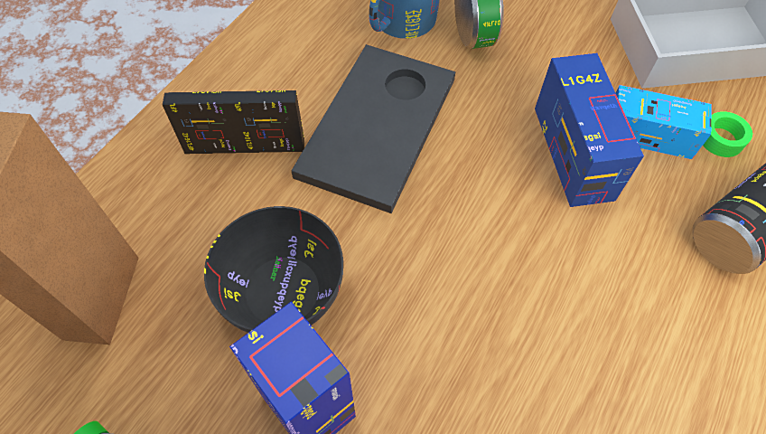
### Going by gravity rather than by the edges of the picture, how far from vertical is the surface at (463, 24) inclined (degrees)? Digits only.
0

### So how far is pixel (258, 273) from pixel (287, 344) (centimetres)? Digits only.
17.9

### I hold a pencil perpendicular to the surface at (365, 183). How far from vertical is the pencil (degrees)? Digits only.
0

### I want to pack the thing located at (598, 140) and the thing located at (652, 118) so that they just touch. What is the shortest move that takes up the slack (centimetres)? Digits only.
1.3

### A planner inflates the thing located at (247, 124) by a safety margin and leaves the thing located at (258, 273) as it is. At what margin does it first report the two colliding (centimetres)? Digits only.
10.2

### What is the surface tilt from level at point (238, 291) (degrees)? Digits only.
50

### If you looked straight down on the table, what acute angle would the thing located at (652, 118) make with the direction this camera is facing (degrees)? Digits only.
75

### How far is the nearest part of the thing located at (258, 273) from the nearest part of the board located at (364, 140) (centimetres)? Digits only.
6.5

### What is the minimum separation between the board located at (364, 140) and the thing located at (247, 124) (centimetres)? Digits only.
0.4

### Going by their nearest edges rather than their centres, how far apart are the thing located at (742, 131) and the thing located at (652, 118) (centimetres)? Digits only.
0.7

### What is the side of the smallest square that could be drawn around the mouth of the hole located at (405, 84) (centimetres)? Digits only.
4.6

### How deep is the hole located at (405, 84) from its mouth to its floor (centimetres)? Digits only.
1.2

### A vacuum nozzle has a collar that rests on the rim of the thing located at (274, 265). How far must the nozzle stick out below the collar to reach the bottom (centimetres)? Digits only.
5.4

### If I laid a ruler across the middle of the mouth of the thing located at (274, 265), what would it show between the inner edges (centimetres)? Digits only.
11.7

